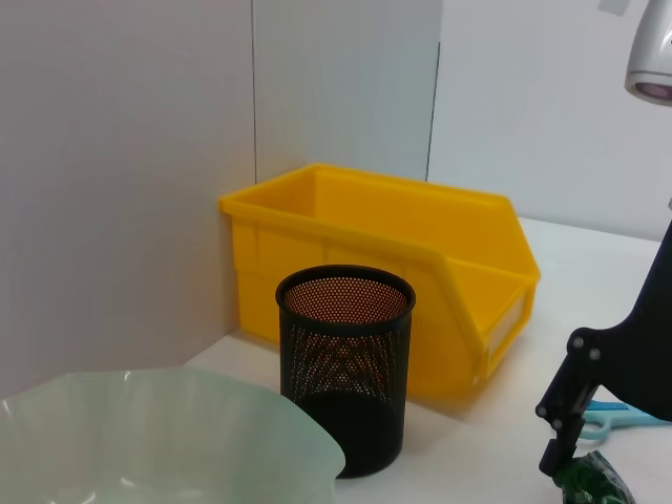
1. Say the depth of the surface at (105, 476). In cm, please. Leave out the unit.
36.1
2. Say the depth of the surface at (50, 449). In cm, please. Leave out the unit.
34.8
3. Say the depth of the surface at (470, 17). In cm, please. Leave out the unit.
79.0
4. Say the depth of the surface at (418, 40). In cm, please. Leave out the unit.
75.5
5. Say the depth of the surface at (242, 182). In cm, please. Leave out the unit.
50.9
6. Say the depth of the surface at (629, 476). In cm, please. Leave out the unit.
38.9
